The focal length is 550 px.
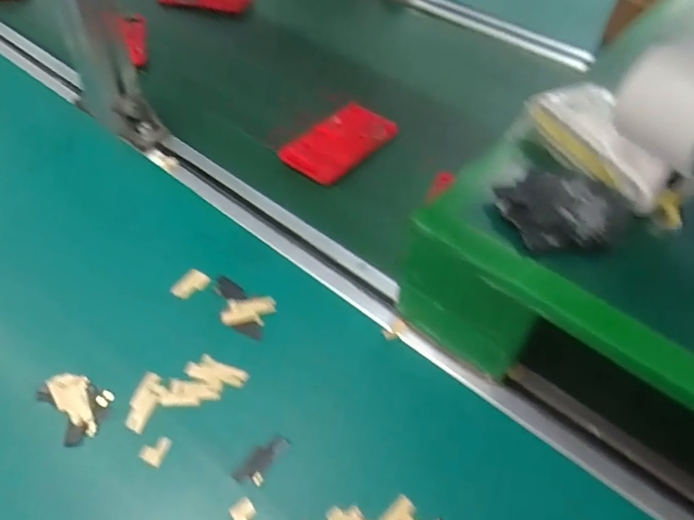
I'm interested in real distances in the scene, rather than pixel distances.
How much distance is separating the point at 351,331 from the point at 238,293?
93 mm

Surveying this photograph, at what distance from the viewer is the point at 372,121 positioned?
0.555 meters

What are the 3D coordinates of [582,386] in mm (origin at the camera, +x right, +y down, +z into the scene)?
(178, 96, 430)

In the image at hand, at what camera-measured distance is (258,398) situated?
382 mm

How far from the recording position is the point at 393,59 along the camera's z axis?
0.808 metres

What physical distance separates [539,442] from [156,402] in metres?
0.260

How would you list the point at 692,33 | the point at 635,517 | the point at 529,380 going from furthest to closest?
1. the point at 692,33
2. the point at 529,380
3. the point at 635,517

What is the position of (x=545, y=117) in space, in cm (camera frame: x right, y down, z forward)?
(13.7, -9.9, 39.2)

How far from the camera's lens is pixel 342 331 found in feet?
1.359

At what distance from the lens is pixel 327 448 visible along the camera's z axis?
1.254 feet

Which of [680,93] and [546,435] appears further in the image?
[546,435]

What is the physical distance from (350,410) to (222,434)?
90 mm

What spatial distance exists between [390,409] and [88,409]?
0.207 meters

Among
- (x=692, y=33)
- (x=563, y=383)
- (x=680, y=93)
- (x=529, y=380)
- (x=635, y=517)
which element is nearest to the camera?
(x=680, y=93)

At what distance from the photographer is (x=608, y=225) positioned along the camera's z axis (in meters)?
0.332

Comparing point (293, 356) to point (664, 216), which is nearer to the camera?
point (664, 216)

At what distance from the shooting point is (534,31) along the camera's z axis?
0.755 m

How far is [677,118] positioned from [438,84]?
521mm

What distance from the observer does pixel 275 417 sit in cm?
37.9

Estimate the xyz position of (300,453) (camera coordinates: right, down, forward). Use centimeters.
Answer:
(-3.2, 13.1, 37.4)

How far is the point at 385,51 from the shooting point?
0.809 m

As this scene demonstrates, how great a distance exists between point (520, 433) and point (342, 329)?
0.467 feet
